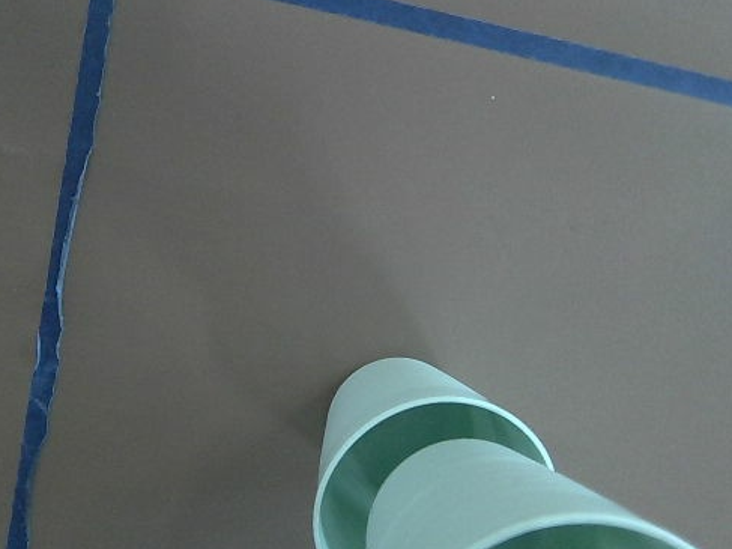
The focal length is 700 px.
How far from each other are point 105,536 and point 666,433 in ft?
0.791

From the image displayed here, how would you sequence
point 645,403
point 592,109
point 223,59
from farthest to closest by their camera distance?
point 645,403 > point 592,109 > point 223,59

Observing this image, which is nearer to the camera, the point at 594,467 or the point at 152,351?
the point at 152,351

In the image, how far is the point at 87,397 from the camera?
0.275 m

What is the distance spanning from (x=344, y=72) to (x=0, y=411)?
190 millimetres

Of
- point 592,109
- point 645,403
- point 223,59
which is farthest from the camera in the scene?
point 645,403

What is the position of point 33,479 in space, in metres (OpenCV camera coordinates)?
(-0.134, 0.083, 0.277)

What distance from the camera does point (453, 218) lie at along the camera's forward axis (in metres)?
0.283

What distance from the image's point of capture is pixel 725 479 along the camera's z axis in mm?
315

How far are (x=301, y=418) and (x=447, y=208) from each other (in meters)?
0.104

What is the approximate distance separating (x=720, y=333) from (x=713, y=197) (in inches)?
2.27

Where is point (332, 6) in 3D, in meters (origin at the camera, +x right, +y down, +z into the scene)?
(-0.013, -0.102, 0.264)

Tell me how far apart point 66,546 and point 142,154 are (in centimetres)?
16.4

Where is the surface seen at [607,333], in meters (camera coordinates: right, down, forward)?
(0.101, 0.024, 0.298)

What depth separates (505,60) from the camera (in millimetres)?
276

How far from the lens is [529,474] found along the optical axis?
18.7cm

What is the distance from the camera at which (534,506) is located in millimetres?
167

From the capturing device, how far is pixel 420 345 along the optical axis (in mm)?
289

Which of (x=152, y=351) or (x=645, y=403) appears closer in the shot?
(x=152, y=351)

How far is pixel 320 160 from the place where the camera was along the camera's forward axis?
273mm

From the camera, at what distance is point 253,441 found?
0.287 m

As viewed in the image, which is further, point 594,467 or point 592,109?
point 594,467

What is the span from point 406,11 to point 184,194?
111 millimetres
